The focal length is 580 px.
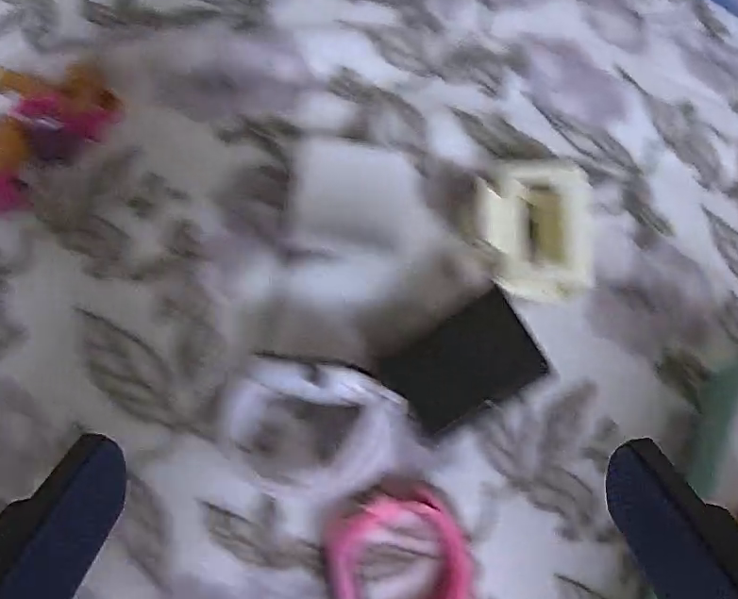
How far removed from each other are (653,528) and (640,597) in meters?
0.15

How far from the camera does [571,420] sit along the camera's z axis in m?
0.22

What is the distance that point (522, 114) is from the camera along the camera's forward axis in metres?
0.26

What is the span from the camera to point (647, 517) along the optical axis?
93 millimetres

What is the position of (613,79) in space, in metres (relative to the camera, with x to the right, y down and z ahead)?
(0.125, -0.110, 0.261)

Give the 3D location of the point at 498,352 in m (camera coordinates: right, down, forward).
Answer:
(0.044, 0.018, 0.195)

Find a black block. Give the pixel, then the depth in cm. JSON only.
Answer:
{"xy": [465, 369], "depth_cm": 19.4}

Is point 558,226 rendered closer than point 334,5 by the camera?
Yes

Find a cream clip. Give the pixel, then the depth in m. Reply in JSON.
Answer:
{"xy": [536, 237], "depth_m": 0.219}

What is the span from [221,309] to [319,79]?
116 millimetres

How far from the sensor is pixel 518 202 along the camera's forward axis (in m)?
0.22

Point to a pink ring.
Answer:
(399,582)

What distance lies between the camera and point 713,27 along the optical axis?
1.008 feet

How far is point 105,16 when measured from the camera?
25.1 centimetres

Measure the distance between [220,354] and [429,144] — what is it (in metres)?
0.12

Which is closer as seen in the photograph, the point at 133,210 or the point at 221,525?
the point at 221,525

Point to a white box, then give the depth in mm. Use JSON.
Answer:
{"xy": [352, 199], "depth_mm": 209}

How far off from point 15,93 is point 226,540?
0.665 ft

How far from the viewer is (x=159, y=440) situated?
0.20 m

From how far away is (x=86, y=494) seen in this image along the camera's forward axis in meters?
0.09

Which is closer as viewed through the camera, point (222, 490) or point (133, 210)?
point (222, 490)

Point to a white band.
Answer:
(305, 421)
